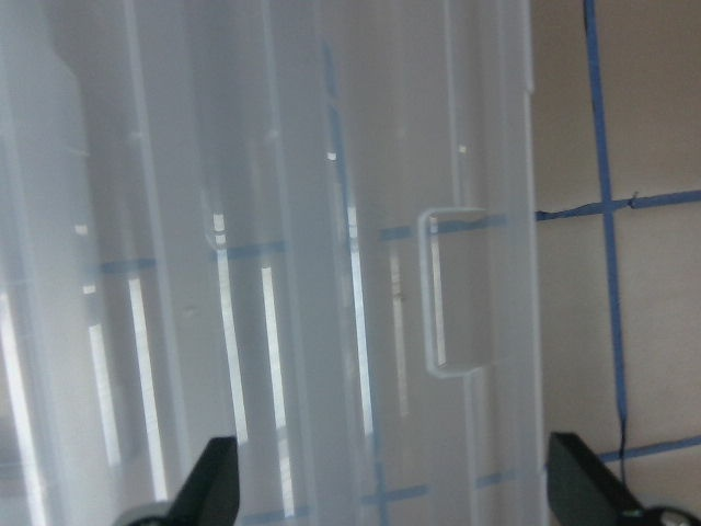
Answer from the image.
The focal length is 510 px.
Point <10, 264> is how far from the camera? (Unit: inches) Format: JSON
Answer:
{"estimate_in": 16.0}
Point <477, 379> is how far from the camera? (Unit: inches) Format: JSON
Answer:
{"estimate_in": 18.1}
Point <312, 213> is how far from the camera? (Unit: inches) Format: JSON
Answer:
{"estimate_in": 16.9}
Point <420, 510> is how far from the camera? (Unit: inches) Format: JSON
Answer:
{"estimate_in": 18.4}
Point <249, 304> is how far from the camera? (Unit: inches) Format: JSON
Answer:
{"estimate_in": 17.0}
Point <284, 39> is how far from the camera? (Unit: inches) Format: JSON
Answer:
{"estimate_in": 16.2}
